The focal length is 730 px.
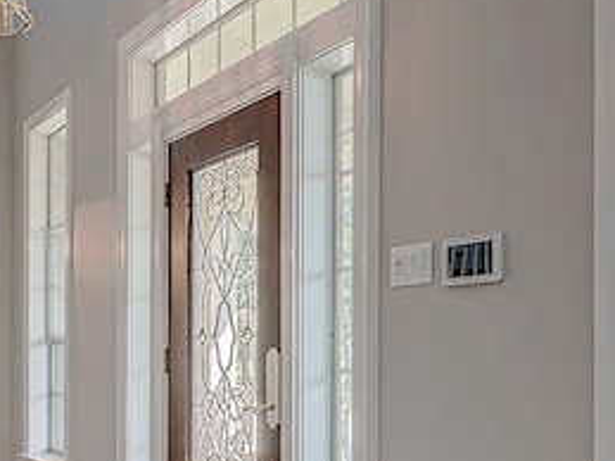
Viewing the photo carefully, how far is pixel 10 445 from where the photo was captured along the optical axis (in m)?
4.67

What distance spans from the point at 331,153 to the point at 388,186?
0.46 metres

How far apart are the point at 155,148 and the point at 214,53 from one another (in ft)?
1.70

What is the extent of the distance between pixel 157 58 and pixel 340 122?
1.31 meters

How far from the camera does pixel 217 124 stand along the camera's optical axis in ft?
9.97

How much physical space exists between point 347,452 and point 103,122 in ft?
7.41

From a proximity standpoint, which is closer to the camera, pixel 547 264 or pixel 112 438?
pixel 547 264

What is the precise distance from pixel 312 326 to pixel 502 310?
0.79 metres

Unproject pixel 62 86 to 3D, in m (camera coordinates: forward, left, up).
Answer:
(4.30, 1.45, 0.83)

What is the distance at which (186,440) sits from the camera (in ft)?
10.0

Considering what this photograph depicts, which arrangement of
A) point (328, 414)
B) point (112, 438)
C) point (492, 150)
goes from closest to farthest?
1. point (492, 150)
2. point (328, 414)
3. point (112, 438)

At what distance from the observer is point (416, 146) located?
2176mm

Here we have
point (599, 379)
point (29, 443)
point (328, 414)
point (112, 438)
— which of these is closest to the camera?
point (599, 379)

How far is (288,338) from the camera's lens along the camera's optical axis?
251 cm

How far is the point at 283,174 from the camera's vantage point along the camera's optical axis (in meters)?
2.62

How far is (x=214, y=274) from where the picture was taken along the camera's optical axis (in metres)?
3.02

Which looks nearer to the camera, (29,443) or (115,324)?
(115,324)

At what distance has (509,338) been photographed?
1.88 m

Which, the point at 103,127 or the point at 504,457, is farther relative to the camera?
the point at 103,127

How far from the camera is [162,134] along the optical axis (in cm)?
336

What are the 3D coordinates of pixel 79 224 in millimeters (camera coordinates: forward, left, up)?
(3974, 1272, 25)

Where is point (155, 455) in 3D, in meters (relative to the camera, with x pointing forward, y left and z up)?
(3.18, 0.70, -1.02)

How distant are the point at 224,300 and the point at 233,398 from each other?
40 cm
